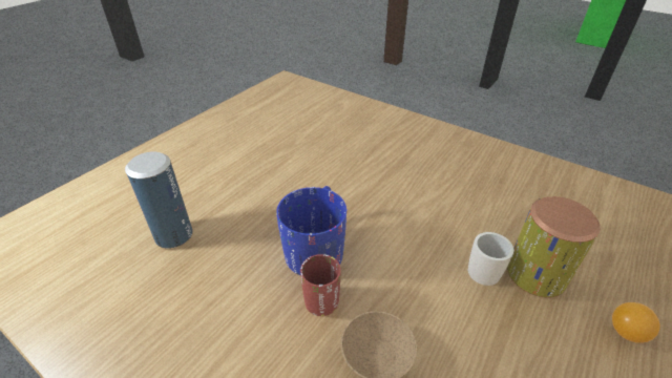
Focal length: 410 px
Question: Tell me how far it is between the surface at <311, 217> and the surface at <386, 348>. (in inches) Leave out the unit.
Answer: 8

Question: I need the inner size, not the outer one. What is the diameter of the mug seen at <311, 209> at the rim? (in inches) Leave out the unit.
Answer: 3

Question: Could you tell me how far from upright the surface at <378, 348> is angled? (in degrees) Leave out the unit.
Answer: 90

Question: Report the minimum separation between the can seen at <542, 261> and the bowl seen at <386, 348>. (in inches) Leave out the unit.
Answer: 7

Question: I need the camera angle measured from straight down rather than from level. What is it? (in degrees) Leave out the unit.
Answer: 50

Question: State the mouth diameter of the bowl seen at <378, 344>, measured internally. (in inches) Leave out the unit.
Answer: 3

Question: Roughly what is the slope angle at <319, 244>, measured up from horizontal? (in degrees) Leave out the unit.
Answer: 88

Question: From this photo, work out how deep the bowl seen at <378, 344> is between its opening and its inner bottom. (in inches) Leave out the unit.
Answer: 1

